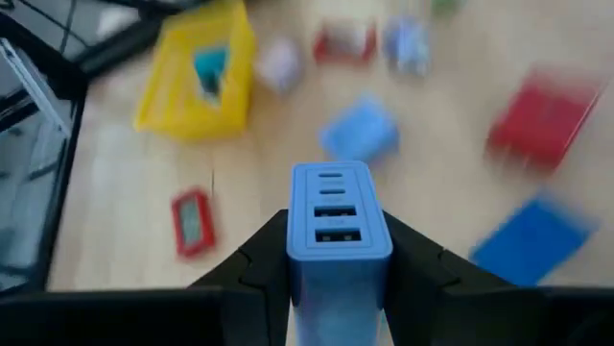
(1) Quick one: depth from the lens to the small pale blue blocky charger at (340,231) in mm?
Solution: 82
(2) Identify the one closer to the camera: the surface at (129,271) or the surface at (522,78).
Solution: surface at (522,78)
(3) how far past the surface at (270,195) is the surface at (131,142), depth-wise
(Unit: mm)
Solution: 115
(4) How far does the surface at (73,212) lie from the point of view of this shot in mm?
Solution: 396
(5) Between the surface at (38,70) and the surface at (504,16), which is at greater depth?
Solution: surface at (38,70)
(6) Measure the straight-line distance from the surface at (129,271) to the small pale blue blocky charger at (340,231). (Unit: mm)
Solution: 318
